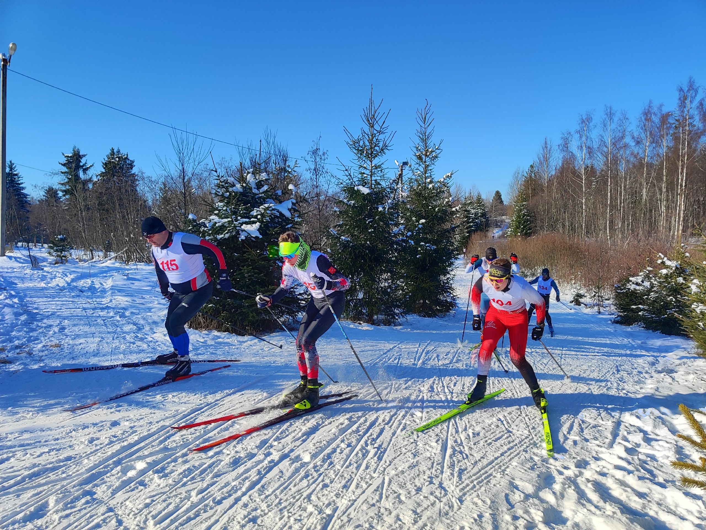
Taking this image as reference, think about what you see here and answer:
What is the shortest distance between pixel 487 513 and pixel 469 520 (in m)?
0.17

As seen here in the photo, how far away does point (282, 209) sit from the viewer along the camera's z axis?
8.41m

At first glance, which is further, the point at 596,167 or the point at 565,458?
the point at 596,167

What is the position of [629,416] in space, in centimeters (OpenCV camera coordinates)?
(332, 181, 470)

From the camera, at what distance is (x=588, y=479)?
3256mm

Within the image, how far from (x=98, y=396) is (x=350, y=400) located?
296 centimetres

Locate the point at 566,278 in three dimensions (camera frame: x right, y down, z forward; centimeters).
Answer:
(1319, 81, 2427)

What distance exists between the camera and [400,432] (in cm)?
407

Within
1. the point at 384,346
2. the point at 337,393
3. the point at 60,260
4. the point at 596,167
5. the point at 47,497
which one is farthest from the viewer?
the point at 596,167

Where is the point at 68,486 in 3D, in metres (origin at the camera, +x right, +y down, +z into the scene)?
(-2.09, 1.62, 2.88)

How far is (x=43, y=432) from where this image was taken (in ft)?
12.1

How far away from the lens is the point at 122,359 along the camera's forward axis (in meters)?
5.88

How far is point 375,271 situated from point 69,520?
880 cm

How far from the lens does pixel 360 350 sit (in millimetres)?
7629

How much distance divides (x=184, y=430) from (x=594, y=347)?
934cm

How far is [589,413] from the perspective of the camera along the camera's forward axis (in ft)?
15.7

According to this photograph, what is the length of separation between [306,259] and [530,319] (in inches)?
400

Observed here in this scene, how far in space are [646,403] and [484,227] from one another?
4687 centimetres

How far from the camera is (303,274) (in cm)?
494

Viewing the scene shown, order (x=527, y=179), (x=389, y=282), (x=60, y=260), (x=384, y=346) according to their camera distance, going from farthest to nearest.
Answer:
(x=527, y=179)
(x=60, y=260)
(x=389, y=282)
(x=384, y=346)

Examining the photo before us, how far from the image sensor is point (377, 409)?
468 centimetres

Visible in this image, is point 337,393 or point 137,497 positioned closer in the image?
point 137,497

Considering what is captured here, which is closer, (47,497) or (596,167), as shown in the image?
(47,497)
